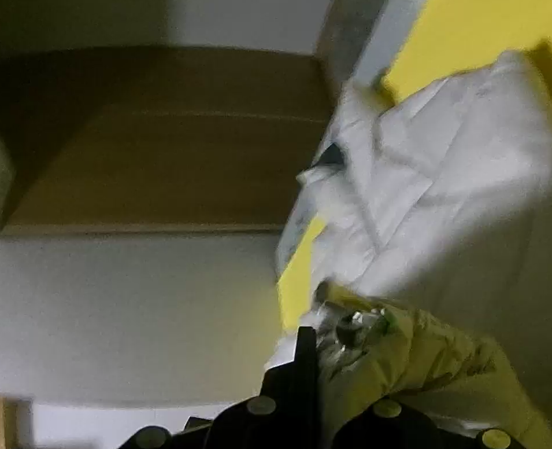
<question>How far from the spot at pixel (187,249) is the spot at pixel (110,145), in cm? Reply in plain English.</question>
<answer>About 54.7 centimetres.</answer>
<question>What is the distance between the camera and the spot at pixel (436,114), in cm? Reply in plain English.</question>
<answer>23.9 centimetres, roughly.</answer>
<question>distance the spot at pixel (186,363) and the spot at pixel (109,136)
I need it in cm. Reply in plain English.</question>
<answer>About 90.3 centimetres apart.</answer>
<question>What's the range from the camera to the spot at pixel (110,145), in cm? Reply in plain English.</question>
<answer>Maybe 122.8 centimetres.</answer>
